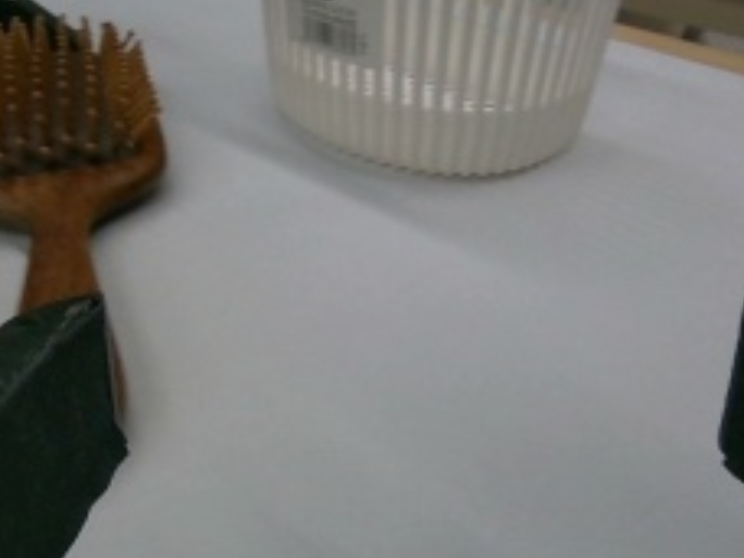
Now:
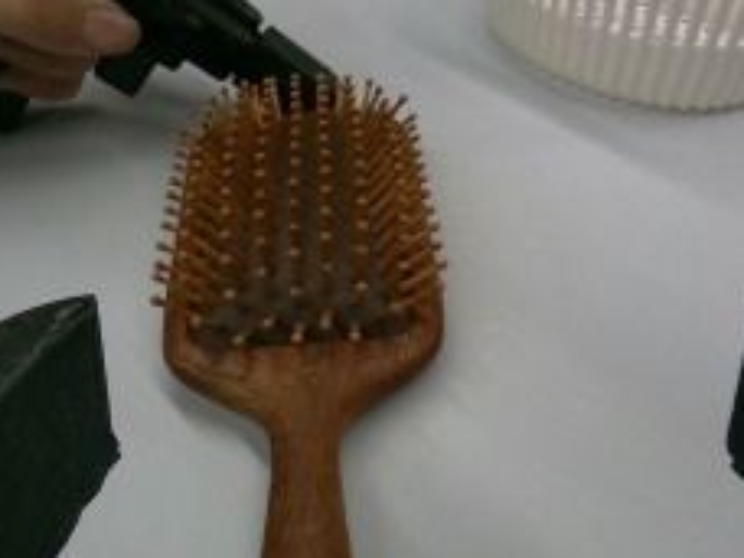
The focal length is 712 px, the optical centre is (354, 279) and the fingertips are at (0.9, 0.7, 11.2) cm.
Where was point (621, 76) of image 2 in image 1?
[399, 144]
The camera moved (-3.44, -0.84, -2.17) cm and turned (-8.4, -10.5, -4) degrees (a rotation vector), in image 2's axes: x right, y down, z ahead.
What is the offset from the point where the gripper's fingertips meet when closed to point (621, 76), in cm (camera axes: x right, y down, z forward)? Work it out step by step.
In image 1: (399, 144)
Lens distortion: small
With the camera's turn undone = (399, 144) rotated by (8.4, 10.5, 4) degrees = (552, 34)
Shift in x = 552 - 621 = -69 px
Pixels from centre = 552 - 354 = 198 px
Depth = (focal length × move right - pixels from centre × move ahead) / shift = (712 × (-3.44) - 198 × (-2.17)) / (-69) = (-2449.28 - (-429.66)) / (-69) = -2019.62 / (-69) = 29.3 cm
Right of the camera = (x - centre x) × depth / focal length = (621 - 354) × 29.3 / 712 = 11.0 cm
Down from the camera = (y - centre y) × depth / focal length = (76 - 279) × 29.3 / 712 = -8.4 cm
Offset = (right, down, depth) - fingertips = (11.0, -8.4, 29.3) - (0.9, 0.7, 11.2) = (10.1, -9.1, 18.1) cm
Between the fingers? no
